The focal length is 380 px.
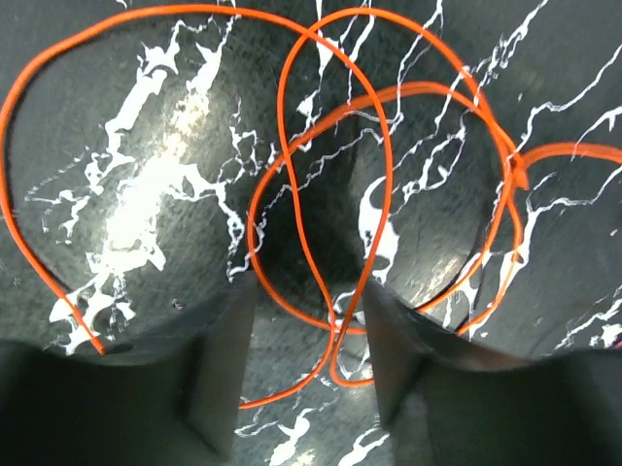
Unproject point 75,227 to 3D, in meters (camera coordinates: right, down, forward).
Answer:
(-0.088, -0.003, 0.140)

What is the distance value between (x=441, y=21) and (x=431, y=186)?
59 millimetres

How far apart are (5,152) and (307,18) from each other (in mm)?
115

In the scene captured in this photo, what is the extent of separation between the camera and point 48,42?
123 mm

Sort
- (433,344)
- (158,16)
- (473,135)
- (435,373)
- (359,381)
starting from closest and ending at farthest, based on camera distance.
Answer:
(435,373), (433,344), (158,16), (473,135), (359,381)

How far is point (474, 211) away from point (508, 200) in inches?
0.58

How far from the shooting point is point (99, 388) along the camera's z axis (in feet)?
0.151

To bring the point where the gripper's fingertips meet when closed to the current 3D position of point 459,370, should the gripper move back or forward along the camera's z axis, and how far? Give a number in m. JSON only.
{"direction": "back", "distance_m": 0.091}

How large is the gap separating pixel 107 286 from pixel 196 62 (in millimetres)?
91

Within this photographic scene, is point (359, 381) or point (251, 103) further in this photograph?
point (359, 381)

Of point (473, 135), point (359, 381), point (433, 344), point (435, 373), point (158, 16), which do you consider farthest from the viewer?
point (359, 381)

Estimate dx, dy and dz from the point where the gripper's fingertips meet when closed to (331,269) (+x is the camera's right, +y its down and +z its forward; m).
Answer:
(0.010, -0.006, 0.006)

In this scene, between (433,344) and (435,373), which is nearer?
(435,373)

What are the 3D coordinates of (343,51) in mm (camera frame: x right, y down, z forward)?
(11, -65, 133)

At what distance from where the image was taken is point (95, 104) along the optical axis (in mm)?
130

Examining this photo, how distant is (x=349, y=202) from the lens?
0.148 m

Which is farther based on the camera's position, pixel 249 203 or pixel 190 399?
pixel 249 203

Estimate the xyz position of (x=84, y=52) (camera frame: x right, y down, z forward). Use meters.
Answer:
(-0.076, -0.061, 0.125)

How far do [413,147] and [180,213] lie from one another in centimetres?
9.2

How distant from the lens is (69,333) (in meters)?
0.151

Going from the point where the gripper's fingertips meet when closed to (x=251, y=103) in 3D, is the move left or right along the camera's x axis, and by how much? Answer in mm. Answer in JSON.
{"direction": "left", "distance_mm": 20}

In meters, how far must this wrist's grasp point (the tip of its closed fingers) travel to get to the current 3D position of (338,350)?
0.037

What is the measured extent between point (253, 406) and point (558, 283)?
5.79 inches

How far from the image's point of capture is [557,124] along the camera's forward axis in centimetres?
14.8

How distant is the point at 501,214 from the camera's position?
0.156 meters

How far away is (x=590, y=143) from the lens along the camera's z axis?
151 millimetres

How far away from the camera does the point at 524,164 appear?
0.151 meters
